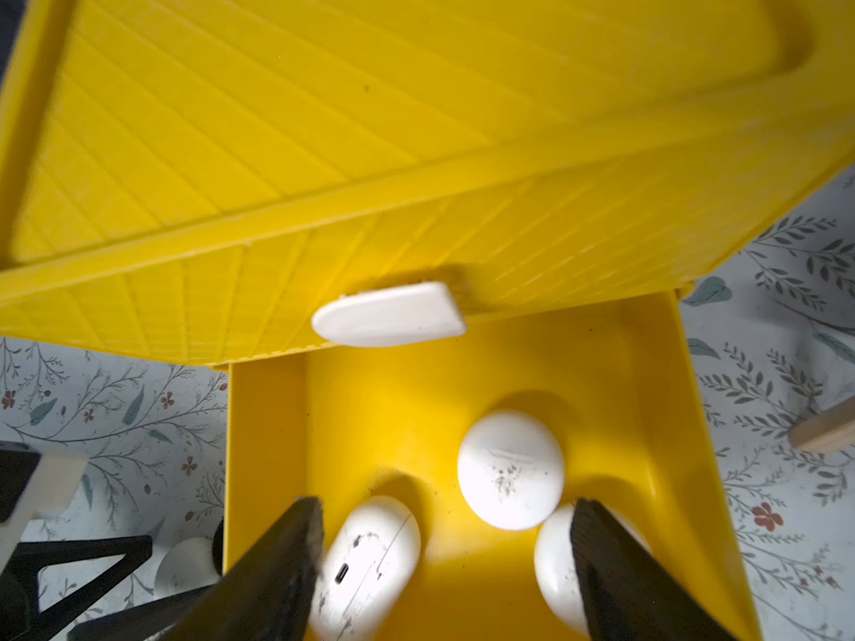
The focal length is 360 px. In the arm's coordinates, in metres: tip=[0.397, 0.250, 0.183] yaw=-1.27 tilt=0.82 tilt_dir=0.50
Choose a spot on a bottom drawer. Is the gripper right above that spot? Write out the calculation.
Bottom drawer: pixel (349, 423)
Going straight down, the gripper lands at: (483, 490)
Offset right in the image ~ -0.077 m
Offset up in the image ~ 0.028 m
Image right, in the arm's axes = (cos(yaw), sin(yaw)) = (cos(-1.27), sin(-1.27)) = (0.296, -0.955)
Image up, in the arm's axes = (-sin(yaw), cos(yaw)) = (0.955, 0.296)
Move = offset right * image right + offset up * image up = -0.077 * (0.296, -0.955) + 0.028 * (0.955, 0.296) = (0.004, 0.082) m
Goal = tip + move = (0.397, 0.250) + (0.004, 0.082) = (0.401, 0.332) m
Length of the move = sqrt(0.004**2 + 0.082**2) = 0.082 m
Lined up (within 0.02 m)? 0.082 >= 0.02, so no
